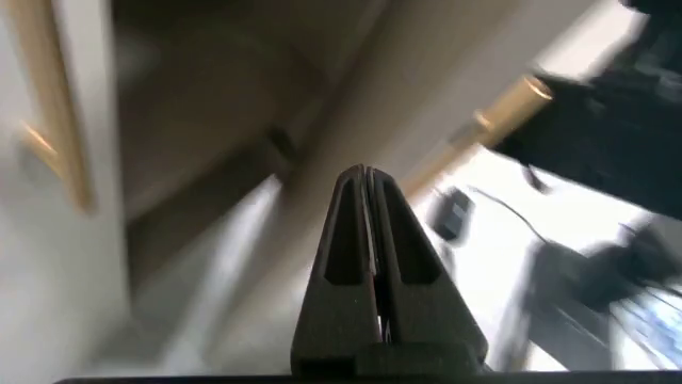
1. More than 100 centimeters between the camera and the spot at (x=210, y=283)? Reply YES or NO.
NO
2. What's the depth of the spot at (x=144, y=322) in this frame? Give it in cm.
62.1
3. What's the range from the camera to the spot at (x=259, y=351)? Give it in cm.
67.9
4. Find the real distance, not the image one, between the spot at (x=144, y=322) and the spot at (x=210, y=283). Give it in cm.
13.4
